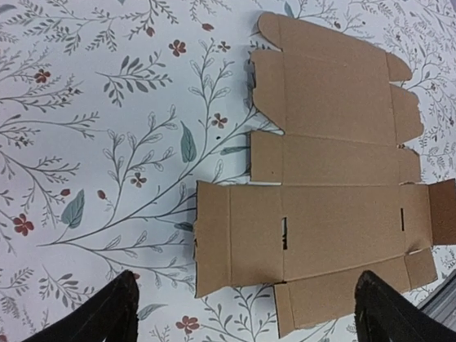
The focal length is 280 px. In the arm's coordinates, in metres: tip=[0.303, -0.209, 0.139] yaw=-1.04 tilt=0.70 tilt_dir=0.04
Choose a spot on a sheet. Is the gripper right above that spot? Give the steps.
Sheet: pixel (121, 85)
Spot straight below the gripper: (195, 246)
Offset right in the picture ≈ -0.061 m
Offset up in the picture ≈ 0.125 m
Picture right, in the arm's axes = (cos(yaw), sin(yaw)) = (cos(-1.04), sin(-1.04)) = (0.506, -0.862)
Picture up, in the arm's axes = (-sin(yaw), cos(yaw)) = (0.862, 0.506)
Move = offset right × picture right + offset up × picture up = -0.061 × (0.506, -0.862) + 0.125 × (0.862, 0.506) = (0.077, 0.116) m
New position = tip + move = (0.303, -0.209) + (0.077, 0.116) = (0.380, -0.093) m
Distance to move = √(0.077² + 0.116²) = 0.139 m
Lined up (within 0.02 m)? 0.139 ≥ 0.02, so no
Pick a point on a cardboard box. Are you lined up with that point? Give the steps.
Cardboard box: pixel (347, 212)
Spot straight below the gripper: (195, 246)
Offset right in the picture ≈ 0.169 m
Offset up in the picture ≈ 0.016 m
Picture right, in the arm's axes = (cos(yaw), sin(yaw)) = (cos(-1.04), sin(-1.04)) = (0.506, -0.862)
Picture up, in the arm's axes = (-sin(yaw), cos(yaw)) = (0.862, 0.506)
Move = offset right × picture right + offset up × picture up = 0.169 × (0.506, -0.862) + 0.016 × (0.862, 0.506) = (0.099, -0.138) m
New position = tip + move = (0.303, -0.209) + (0.099, -0.138) = (0.402, -0.347) m
Distance to move = √(0.099² + (-0.138)²) = 0.170 m
Lined up (within 0.02 m)? 0.170 ≥ 0.02, so no
